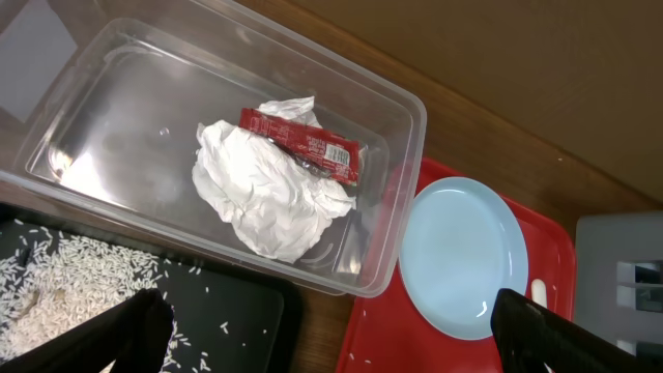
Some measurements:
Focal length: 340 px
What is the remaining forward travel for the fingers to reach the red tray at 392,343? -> 17 cm in the pointing direction.
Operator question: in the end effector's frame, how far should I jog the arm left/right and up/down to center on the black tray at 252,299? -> The in-plane displacement from the gripper axis to the black tray at 252,299 amounts to 7 cm left and 16 cm down.
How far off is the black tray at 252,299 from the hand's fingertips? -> Distance is 24 cm.
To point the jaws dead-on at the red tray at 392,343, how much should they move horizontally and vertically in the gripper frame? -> 6 cm right and 23 cm down to line up with the red tray at 392,343.
